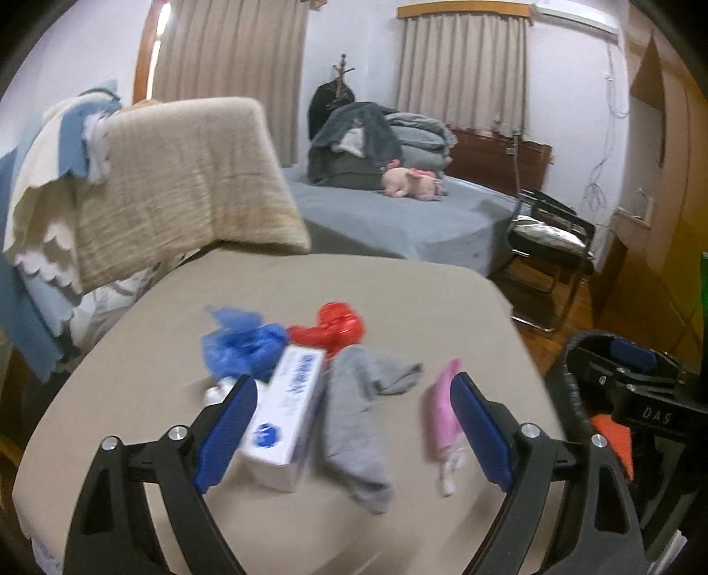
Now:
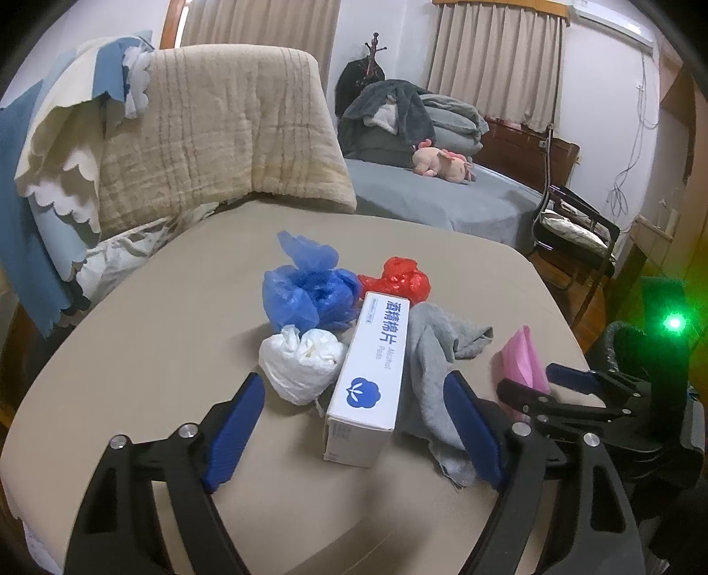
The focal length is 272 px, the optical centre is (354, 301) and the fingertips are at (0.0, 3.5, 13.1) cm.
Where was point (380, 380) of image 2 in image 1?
[283, 425]
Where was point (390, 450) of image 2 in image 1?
[311, 478]
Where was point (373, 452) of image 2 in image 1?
[286, 481]
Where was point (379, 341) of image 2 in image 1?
[286, 392]
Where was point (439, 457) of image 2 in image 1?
[351, 486]
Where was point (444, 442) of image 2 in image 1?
[350, 474]
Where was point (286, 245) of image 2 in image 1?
[214, 315]
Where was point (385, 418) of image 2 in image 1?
[283, 455]
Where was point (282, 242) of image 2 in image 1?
[211, 313]
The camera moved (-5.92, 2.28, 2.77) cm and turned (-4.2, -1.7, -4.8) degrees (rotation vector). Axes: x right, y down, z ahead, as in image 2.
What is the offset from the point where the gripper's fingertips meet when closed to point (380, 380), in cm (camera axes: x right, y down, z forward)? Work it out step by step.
Same point in image 1: (283, 425)
Lens distortion: too large to triangulate
Depth by eye ~ 13.2 cm
Right of the camera = (x - centre x) * depth / focal length = (380 - 354) * 13.2 / 272 = 1.3 cm
Down from the camera = (y - centre y) * depth / focal length = (380 - 301) * 13.2 / 272 = 3.8 cm
Offset = (right, down, depth) - fingertips = (1.3, 3.8, 13.2) - (0.0, 3.5, 13.1) = (1.3, 0.3, 0.1) cm
Would closing now pinch that exact spot? yes
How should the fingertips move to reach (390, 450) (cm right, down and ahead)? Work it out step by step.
Same point in image 1: (311, 478)
Lens distortion: too large to triangulate
Depth by eye ~ 15.4 cm
Right of the camera ~ 2.3 cm
Down from the camera ~ 9.5 cm
Offset = (right, down, depth) - fingertips = (2.3, 9.5, 15.4) - (0.0, 3.5, 13.1) = (2.3, 6.0, 2.3) cm
Would closing now pinch that exact spot? no
